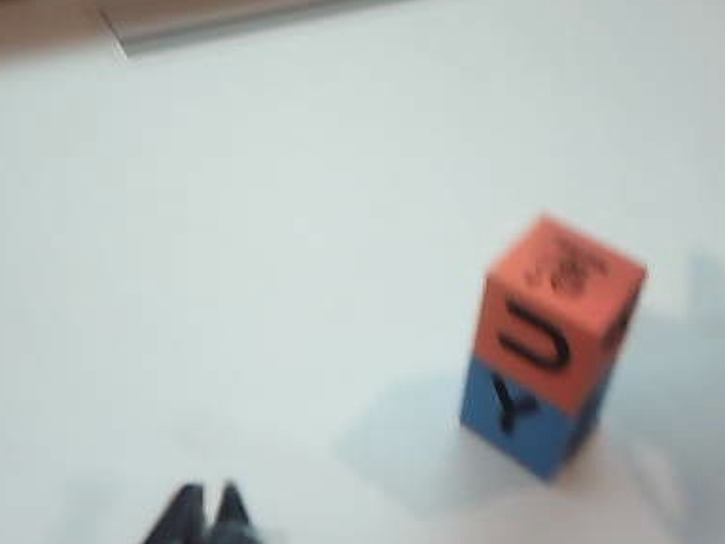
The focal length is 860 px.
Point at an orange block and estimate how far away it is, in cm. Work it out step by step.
Pixel: (563, 294)
Edge pixels: (518, 382), (590, 238)
Size in pixels = sqrt((590 - 518)^2 + (382 - 238)^2) = 161 px
Real size: about 7.0 cm
Depth = focal length * real size / size in pixels = 860 * 7.0 / 161 = 37.4 cm
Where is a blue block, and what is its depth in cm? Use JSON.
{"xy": [532, 429], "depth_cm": 38.6}
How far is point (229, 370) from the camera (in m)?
0.445
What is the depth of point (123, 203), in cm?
54.7
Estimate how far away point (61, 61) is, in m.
0.684
